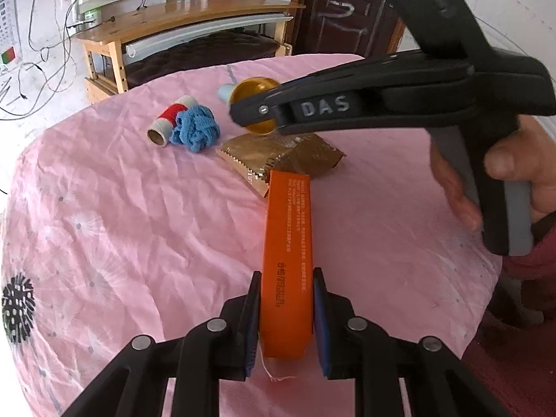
Question: Depth relative to the camera, the blue yarn wad vs the orange box at 285,292: closer or farther?
Answer: Farther

Question: Does the orange box at 285,292 come in wider than 0.01 meters?
Answer: Yes

Question: In image coordinates, is the orange box at 285,292 located right or left of the blue yarn wad?
Answer: Right

